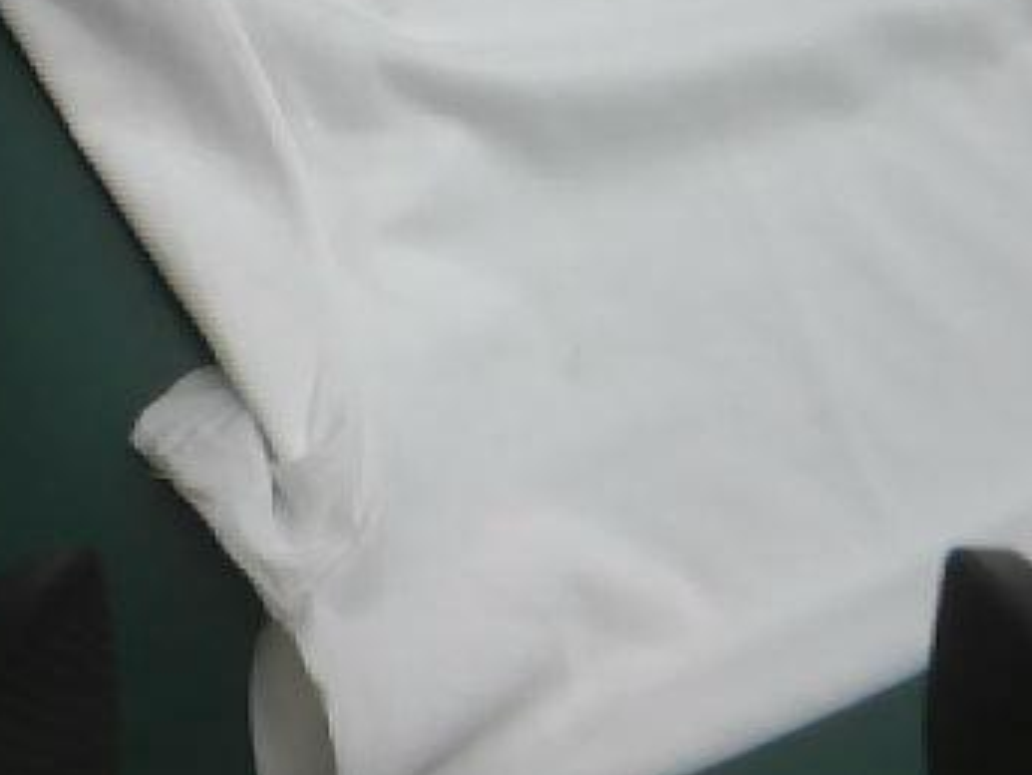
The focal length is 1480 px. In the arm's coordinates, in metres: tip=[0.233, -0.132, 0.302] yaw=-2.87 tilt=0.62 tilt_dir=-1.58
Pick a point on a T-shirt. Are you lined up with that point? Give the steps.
T-shirt: pixel (743, 115)
Going straight down, the gripper lands at: (352, 636)
Gap right in the image: about 0.104 m
Gap up in the image: about 0.128 m
Image right, in the arm's axes = (cos(yaw), sin(yaw)) = (cos(-2.87), sin(-2.87)) = (-0.963, -0.268)
Image up, in the arm's axes = (-sin(yaw), cos(yaw)) = (0.268, -0.963)
Move = gap right * image right + gap up * image up = 0.104 * (-0.963, -0.268) + 0.128 * (0.268, -0.963) = (-0.066, -0.151) m
Target = tip + move = (0.233, -0.132) + (-0.066, -0.151) = (0.167, -0.283) m
Length of the move = sqrt((-0.066)^2 + (-0.151)^2) = 0.165 m
Lined up (within 0.02 m)? 0.165 >= 0.02, so no
